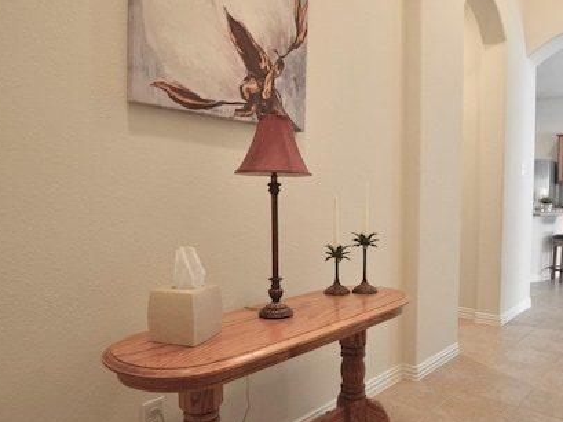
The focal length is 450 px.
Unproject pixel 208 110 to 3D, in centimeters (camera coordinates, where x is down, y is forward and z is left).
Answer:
(-36, 168, 26)

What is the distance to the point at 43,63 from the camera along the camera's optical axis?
1.33 m

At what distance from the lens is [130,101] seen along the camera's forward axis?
1.49 m

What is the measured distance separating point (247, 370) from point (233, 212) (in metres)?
0.77

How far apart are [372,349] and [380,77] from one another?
155 cm

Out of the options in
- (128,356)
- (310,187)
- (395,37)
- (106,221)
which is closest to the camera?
(128,356)

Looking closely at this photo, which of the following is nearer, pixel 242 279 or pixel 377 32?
pixel 242 279

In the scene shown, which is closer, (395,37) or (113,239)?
(113,239)

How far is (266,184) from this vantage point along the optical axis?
1911 mm

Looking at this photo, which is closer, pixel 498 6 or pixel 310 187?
pixel 310 187

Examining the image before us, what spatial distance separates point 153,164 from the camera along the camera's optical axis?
5.17ft

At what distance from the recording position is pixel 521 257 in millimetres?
4074

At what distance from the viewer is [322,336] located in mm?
1370

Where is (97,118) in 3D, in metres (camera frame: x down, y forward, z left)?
(-0.28, 1.44, 0.55)

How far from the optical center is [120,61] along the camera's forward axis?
1477 mm

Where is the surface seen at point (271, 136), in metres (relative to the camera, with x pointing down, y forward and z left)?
(-0.24, 1.49, 0.03)

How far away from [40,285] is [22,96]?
1.69 feet

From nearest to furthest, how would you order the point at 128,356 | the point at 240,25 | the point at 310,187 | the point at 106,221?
the point at 128,356 < the point at 106,221 < the point at 240,25 < the point at 310,187

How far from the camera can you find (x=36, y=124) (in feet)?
4.33

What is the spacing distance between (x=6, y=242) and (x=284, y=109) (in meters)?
1.11

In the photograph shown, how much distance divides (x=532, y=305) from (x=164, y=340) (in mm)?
4263

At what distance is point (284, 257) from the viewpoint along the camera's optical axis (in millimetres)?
2009

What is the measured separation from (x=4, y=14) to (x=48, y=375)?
0.99 m
